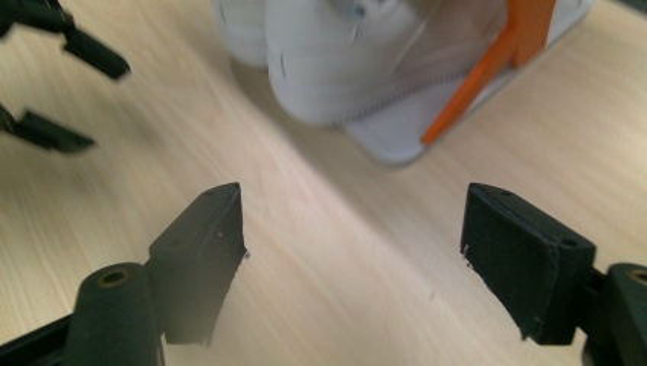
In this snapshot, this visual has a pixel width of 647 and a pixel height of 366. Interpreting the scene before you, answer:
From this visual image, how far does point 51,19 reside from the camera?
20.6 cm

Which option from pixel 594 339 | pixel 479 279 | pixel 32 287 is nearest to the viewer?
pixel 594 339

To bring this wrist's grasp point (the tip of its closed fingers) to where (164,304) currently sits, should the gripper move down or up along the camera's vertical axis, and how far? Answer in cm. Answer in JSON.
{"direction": "down", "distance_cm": 1.9}

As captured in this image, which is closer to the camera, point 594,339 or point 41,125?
point 594,339

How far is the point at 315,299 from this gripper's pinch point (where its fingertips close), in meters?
0.129

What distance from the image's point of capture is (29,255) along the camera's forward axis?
0.816 feet

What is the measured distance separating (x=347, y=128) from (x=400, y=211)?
78 millimetres

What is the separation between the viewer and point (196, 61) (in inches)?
12.44

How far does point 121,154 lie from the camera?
0.918 feet

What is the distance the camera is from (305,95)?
0.229 metres

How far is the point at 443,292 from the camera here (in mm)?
214

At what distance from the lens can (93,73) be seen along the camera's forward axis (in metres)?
0.322

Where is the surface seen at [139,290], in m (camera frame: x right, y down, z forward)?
(-0.034, 0.020, 0.061)

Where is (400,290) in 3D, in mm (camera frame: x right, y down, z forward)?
(51, 71, 217)

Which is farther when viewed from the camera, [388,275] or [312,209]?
[312,209]

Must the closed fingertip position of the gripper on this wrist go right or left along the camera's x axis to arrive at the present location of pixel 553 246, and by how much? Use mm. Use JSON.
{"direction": "right", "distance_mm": 38}

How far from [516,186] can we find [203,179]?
9.32 inches

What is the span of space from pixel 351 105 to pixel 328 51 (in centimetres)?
4.8

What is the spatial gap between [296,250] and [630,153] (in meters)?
0.257

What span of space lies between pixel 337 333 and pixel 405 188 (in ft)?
0.364

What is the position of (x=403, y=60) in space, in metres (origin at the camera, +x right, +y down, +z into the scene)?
(0.055, -0.083, 0.224)

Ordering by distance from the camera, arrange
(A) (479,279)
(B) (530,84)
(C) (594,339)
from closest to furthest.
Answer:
(C) (594,339) < (A) (479,279) < (B) (530,84)

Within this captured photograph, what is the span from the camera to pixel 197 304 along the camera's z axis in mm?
69

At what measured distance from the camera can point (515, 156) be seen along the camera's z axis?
0.821ft

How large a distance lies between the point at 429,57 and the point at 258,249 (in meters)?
0.183

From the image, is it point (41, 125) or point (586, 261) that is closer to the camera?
point (586, 261)

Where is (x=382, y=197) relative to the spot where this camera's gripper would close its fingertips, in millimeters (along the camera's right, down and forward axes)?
(35, 4, 132)
